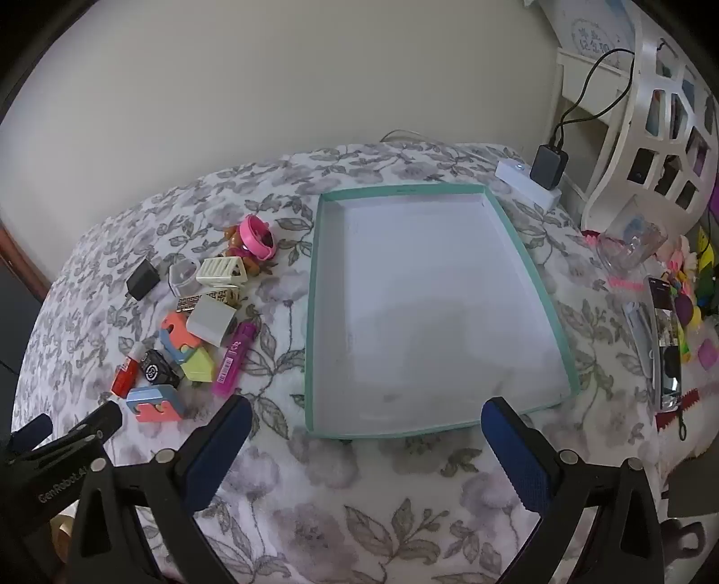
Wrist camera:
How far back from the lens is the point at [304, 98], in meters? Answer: 0.405
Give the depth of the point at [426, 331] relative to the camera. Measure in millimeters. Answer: 250
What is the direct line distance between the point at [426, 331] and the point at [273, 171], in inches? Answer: 16.1
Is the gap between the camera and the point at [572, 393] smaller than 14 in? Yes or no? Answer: Yes
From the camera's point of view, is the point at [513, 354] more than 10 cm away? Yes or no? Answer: Yes
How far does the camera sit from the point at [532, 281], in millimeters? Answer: 251
